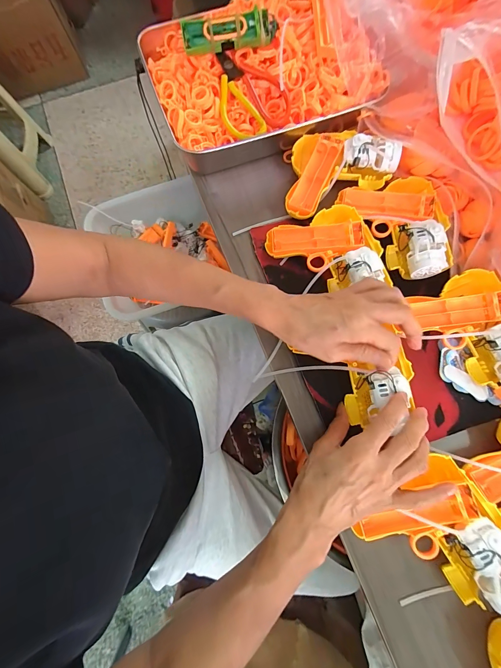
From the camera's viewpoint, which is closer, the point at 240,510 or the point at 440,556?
the point at 440,556

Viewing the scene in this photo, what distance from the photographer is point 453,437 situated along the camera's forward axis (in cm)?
33.1

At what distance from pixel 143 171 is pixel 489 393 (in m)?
1.437

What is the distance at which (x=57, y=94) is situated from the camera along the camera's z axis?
4.370ft

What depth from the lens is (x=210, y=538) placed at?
40.8 cm

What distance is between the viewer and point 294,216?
0.380 meters

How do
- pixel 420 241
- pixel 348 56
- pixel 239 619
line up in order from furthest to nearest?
pixel 348 56, pixel 420 241, pixel 239 619

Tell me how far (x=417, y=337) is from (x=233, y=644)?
0.318m

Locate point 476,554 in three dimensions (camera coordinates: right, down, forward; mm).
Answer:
(209, 204, 263)

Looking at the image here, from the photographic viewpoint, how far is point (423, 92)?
363mm

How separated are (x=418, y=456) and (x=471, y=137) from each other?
1.190 feet

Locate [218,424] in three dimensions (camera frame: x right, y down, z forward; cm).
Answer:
(-5.0, 13.9, 43.8)

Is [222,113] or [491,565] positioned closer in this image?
[491,565]

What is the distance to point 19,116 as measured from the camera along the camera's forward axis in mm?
1121

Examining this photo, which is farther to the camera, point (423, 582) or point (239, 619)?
point (423, 582)

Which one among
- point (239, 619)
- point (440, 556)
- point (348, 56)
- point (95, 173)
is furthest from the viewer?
point (95, 173)

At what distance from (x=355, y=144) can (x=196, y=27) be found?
0.793 feet

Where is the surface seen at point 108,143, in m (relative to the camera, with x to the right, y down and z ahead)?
(-0.643, -0.863, 1.285)

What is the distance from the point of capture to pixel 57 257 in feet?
0.786

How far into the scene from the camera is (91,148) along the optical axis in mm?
1267

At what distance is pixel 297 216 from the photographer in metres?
0.378

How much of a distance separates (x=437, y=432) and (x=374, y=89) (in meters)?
0.441

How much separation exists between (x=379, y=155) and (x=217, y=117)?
221mm
